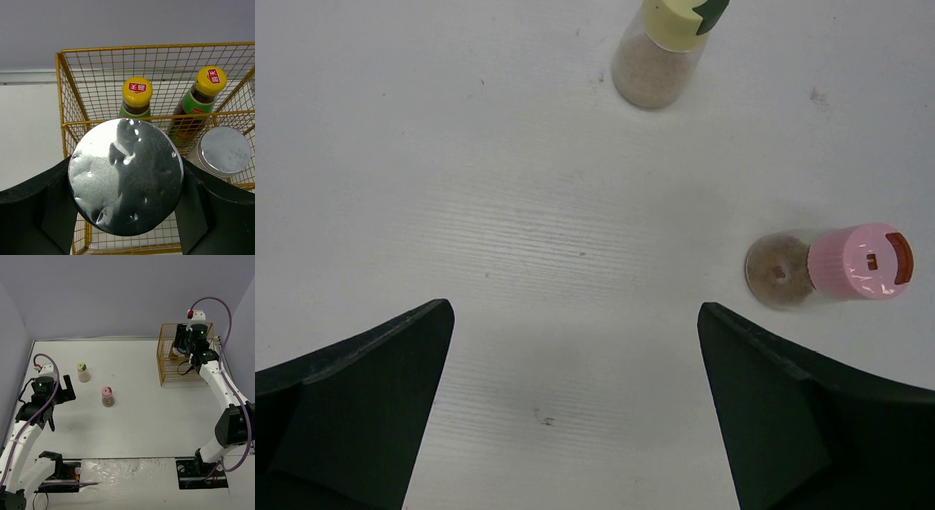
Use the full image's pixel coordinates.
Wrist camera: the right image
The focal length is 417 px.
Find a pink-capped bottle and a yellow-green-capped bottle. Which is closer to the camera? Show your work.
Pink-capped bottle: at (847, 264), depth ≈ 23.8 cm
Yellow-green-capped bottle: at (664, 45), depth ≈ 26.7 cm
Comparison: 23.8 < 26.7
Closer: pink-capped bottle
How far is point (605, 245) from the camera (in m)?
0.329
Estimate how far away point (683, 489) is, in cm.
32.1
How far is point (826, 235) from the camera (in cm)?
26.3
